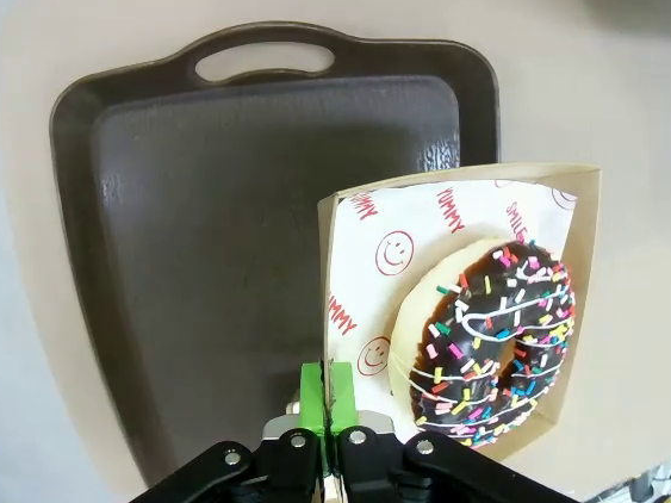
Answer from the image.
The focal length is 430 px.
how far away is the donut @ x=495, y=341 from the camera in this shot Approx. 5.7 inches.
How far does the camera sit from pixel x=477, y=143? Approx. 10.7 inches.
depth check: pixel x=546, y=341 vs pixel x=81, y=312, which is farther Pixel x=81, y=312.
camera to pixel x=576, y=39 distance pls Approx. 10.8 inches.
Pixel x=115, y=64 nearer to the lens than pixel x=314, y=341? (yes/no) Yes.
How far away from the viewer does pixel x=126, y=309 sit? Approx. 11.2 inches.
